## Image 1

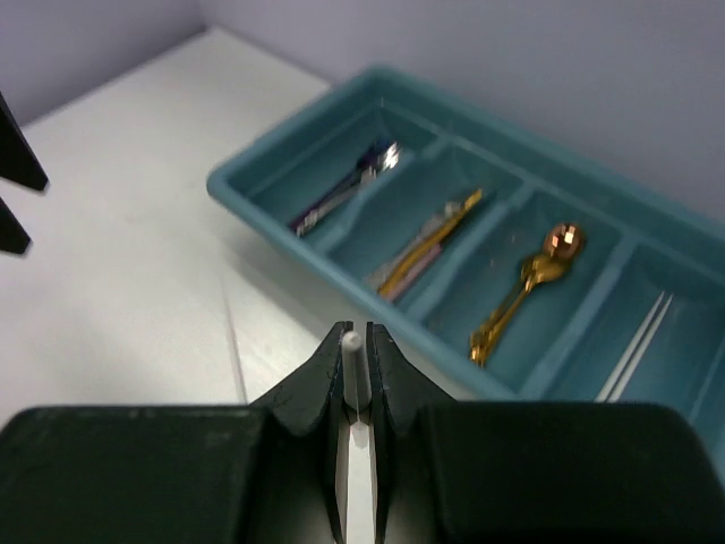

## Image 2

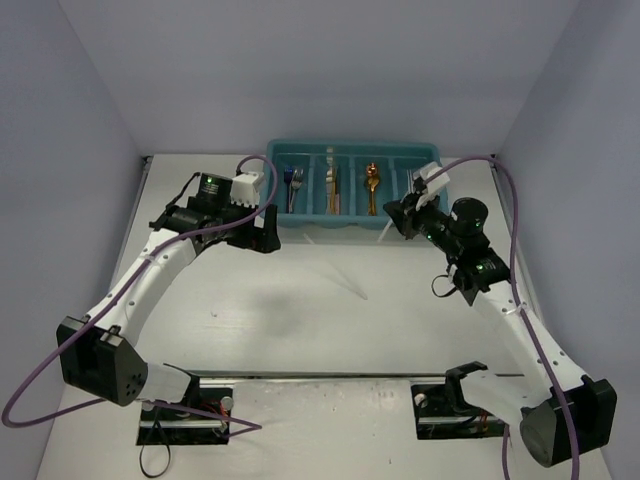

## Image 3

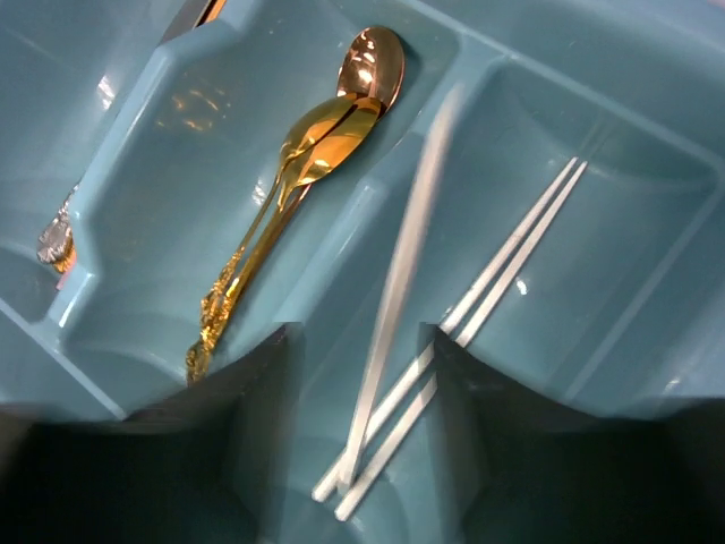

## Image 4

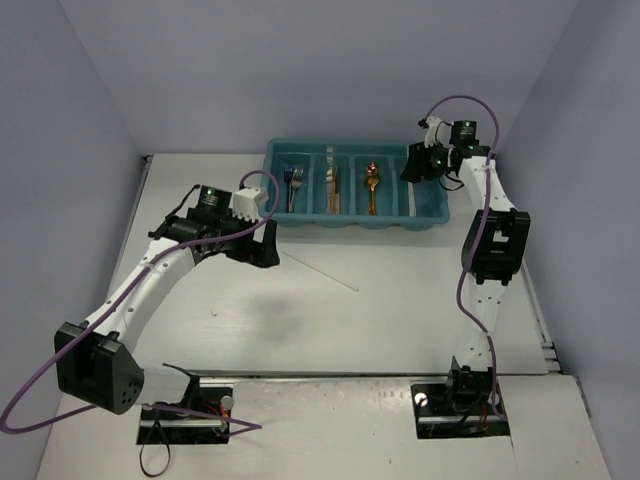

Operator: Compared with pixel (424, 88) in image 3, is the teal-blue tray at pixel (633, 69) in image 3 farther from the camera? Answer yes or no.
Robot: no
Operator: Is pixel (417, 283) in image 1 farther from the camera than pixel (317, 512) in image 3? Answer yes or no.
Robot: yes
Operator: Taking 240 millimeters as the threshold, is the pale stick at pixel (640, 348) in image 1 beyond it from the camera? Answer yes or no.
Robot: yes
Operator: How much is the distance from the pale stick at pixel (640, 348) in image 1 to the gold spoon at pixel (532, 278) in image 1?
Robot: 124 millimeters
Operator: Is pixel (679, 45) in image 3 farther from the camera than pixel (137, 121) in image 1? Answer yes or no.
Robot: no
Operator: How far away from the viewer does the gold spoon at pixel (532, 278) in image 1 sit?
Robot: 475 millimeters
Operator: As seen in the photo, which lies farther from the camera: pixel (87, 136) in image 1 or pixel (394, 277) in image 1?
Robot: pixel (87, 136) in image 1
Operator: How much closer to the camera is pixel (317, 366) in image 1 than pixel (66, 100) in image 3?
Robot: 180 millimeters
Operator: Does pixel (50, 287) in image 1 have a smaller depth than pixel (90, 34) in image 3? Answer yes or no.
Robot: no
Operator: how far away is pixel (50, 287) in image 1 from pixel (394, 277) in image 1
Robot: 383 millimeters
